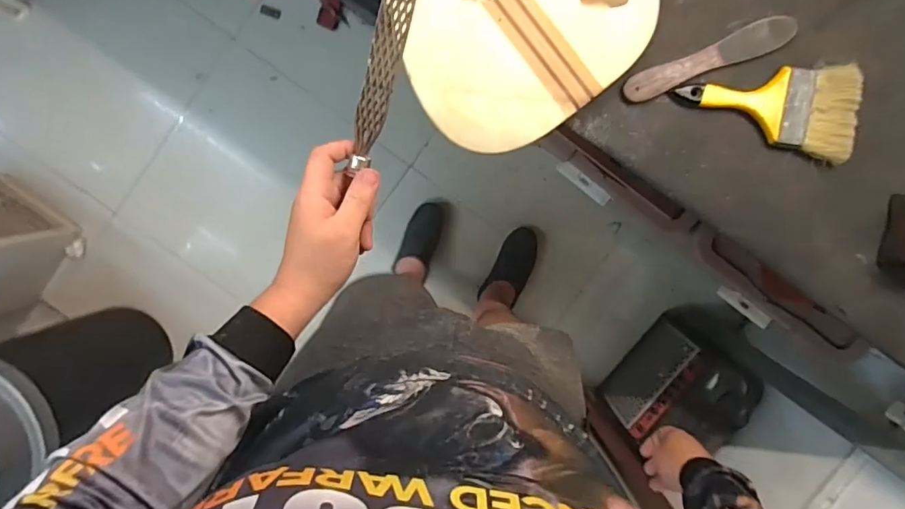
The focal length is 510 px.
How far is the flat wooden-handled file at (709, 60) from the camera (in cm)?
65.2
